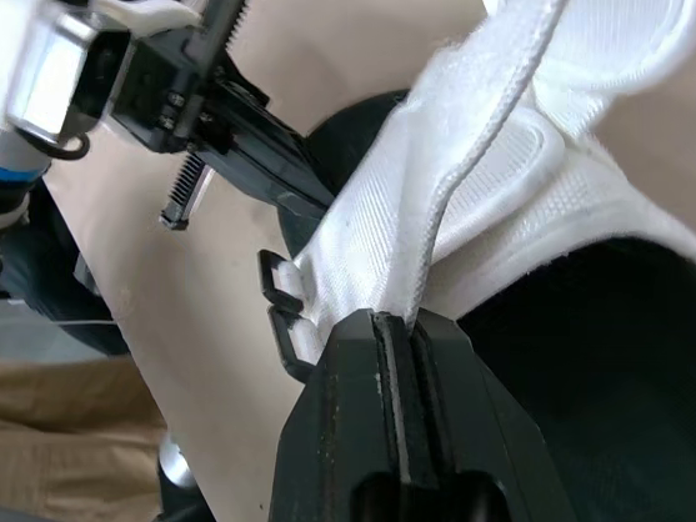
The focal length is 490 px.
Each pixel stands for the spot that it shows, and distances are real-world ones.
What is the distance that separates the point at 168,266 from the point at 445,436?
289 mm

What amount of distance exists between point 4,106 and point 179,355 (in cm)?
16.2

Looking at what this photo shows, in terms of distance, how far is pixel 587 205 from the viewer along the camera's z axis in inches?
4.13

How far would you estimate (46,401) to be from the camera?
0.805m

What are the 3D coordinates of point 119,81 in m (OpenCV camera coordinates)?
(-0.088, -0.069, 0.187)

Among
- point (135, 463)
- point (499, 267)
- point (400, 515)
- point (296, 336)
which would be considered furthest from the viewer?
point (135, 463)

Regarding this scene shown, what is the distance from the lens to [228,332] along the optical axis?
0.855ft

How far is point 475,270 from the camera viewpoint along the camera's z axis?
4.28 inches

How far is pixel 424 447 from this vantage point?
0.060 metres

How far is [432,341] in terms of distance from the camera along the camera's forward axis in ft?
0.240

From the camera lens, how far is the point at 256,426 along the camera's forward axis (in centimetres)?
22.8

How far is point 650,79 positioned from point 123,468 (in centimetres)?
87.1

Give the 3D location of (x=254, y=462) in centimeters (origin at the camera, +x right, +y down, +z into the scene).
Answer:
(-4.3, 9.3, 22.3)

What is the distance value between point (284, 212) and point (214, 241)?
0.266ft

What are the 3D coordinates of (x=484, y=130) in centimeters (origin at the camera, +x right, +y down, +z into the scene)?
(1.9, -1.8, 7.0)

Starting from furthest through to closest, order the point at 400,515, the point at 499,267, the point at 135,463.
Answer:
the point at 135,463 > the point at 499,267 > the point at 400,515

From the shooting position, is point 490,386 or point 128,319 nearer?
point 490,386

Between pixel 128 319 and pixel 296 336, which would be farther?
pixel 128 319

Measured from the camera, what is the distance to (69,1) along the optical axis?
0.525 feet

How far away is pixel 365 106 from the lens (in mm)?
234

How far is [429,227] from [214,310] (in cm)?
21.8

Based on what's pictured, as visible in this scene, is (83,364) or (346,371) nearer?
(346,371)

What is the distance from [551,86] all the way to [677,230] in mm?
45
